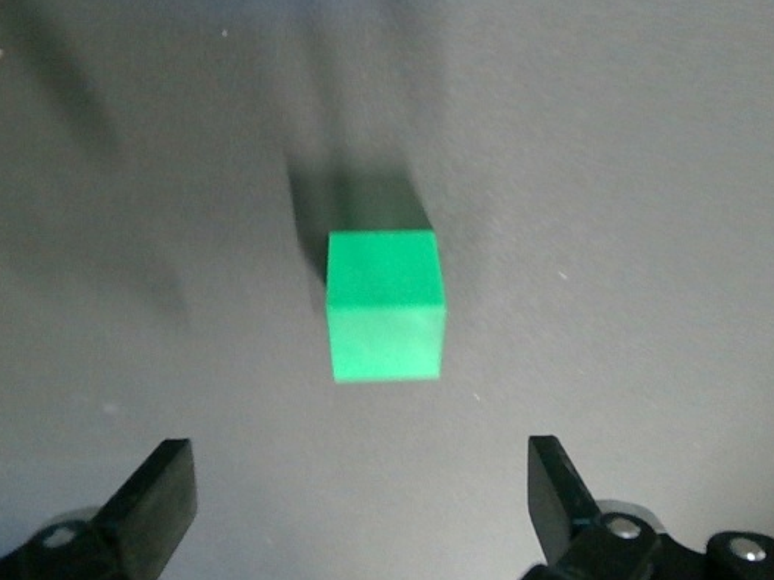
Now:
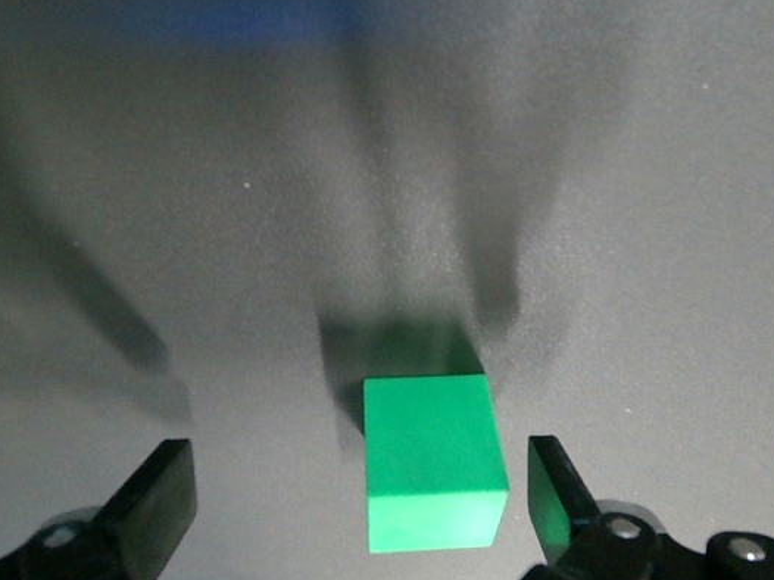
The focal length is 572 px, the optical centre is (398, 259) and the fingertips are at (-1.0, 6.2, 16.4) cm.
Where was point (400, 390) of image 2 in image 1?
[359, 241]
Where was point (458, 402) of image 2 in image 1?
[408, 251]
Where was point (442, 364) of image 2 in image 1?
[393, 216]
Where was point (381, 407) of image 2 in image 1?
[343, 252]
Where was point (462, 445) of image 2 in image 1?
[410, 282]
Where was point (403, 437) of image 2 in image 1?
[360, 273]
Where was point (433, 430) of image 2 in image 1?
[385, 270]
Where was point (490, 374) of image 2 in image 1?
[436, 228]
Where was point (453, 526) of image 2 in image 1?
[402, 348]
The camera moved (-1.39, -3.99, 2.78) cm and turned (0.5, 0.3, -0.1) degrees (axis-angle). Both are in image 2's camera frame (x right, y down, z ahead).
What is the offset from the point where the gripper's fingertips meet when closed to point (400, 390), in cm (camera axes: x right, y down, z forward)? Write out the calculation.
Same point in image 1: (359, 241)
Lens distortion: small
Corrected for the turn = (359, 241) rotated by (-0.5, -0.3, 0.1) degrees = (356, 246)
Disparity in y = 246 - 390 = -144 px
Pixels from centre = 246 - 259 = -13 px
Depth = (focal length · move down - pixels from centre · move ahead) / disparity = (572 · (-3.99) - (-13) · 2.78) / (-144) = (-2282.28 - (-36.14)) / (-144) = -2246.14 / (-144) = 15.6 cm
Right of the camera = (x - centre x) · depth / focal length = (400 - 398) · 15.6 / 572 = 0.1 cm
Down from the camera = (y - centre y) · depth / focal length = (390 - 259) · 15.6 / 572 = 3.6 cm
From the fingertips = (right, down, depth) - fingertips = (0.1, 3.6, 15.6) - (-1.0, 6.2, 16.4) = (1.1, -2.6, -0.8) cm
If I closed now, would that point be between the fingertips? no
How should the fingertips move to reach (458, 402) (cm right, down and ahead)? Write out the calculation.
Same point in image 1: (408, 251)
Lens distortion: small
Corrected for the turn = (408, 251) rotated by (-0.5, -0.3, 0.1) degrees = (405, 256)
Disparity in y = 256 - 402 = -146 px
Pixels from centre = 256 - 259 = -3 px
Depth = (focal length · move down - pixels from centre · move ahead) / disparity = (572 · (-3.99) - (-3) · 2.78) / (-146) = (-2282.28 - (-8.34)) / (-146) = -2273.94 / (-146) = 15.6 cm
Right of the camera = (x - centre x) · depth / focal length = (458 - 398) · 15.6 / 572 = 1.6 cm
Down from the camera = (y - centre y) · depth / focal length = (402 - 259) · 15.6 / 572 = 3.9 cm
From the fingertips = (right, down, depth) - fingertips = (1.6, 3.9, 15.6) - (-1.0, 6.2, 16.4) = (2.6, -2.3, -0.8) cm
If I closed now, would that point be between the fingertips? no
